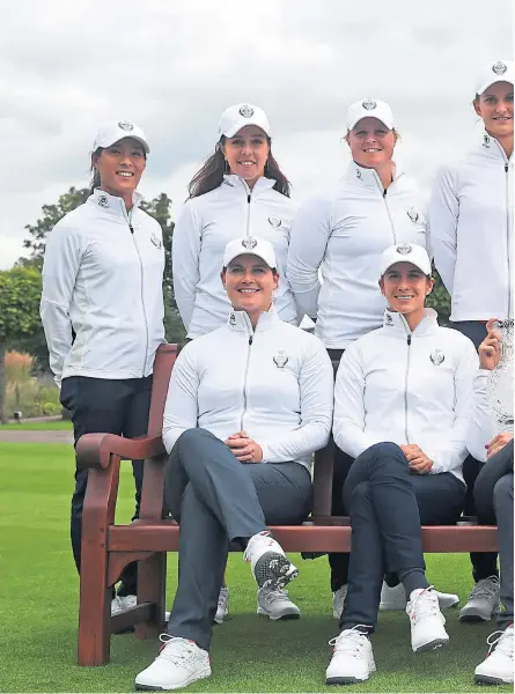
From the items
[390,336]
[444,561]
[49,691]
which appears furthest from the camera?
[444,561]

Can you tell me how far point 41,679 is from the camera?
4.51 metres

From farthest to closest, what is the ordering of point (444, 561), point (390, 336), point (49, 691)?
point (444, 561)
point (390, 336)
point (49, 691)

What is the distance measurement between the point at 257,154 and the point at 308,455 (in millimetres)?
1529

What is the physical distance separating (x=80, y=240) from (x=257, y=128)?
957mm

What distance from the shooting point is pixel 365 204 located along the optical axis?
18.2 feet

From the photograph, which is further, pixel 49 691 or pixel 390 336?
pixel 390 336

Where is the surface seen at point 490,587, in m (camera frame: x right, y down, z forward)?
(1.05, 1.08, 5.58)

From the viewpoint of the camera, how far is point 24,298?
38.7 m

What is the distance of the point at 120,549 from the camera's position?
473 cm

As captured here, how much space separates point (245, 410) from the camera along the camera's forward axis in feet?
16.7

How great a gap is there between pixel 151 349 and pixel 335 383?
3.07 feet

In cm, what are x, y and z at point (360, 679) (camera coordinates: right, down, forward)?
(36, 116, 430)

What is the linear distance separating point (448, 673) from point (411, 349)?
4.37 feet

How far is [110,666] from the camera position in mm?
4727

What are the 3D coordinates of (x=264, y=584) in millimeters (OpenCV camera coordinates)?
(24, 829, 4312)

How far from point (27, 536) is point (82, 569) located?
4.34m

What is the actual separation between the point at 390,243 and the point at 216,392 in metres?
1.06

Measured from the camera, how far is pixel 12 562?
754 centimetres

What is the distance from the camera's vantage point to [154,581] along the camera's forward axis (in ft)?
17.7

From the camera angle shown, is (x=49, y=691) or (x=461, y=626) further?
(x=461, y=626)

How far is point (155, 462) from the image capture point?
5367 mm

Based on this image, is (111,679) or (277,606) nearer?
(111,679)
